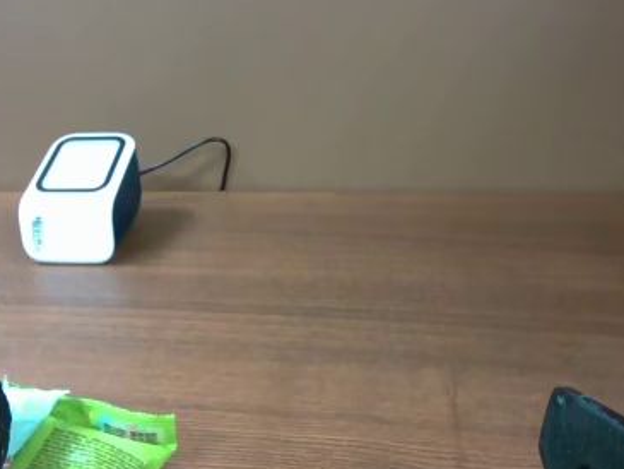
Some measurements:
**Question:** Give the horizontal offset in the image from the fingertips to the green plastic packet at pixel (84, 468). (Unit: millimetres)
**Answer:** Left by 91 millimetres.

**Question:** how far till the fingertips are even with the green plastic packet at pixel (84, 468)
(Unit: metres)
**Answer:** 0.114 metres.

